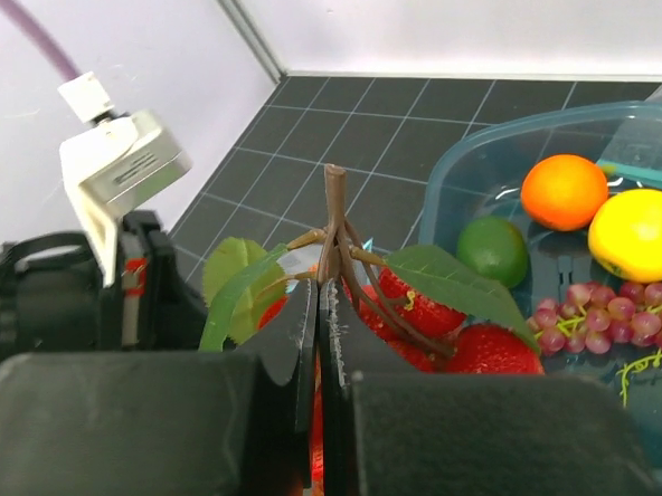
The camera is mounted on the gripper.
Pixel [546, 325] and pixel [359, 21]: which is further from the camera?
(a) pixel [359, 21]
(b) pixel [546, 325]
=> a
Looking at this photo, what's the depth of pixel [130, 468]?
(a) 4 millimeters
(b) 15 millimeters
(c) 7 millimeters
(d) 30 millimeters
=> d
the depth at pixel [513, 72]?
(a) 1811 millimeters
(b) 350 millimeters
(c) 605 millimeters
(d) 1047 millimeters
=> c
Please identify which of pixel [55, 312] and pixel [594, 162] is nearest the camera.
(a) pixel [594, 162]
(b) pixel [55, 312]
=> b
Estimate how far from the lens pixel [187, 269] is.
(a) 443 millimeters
(b) 697 millimeters
=> b
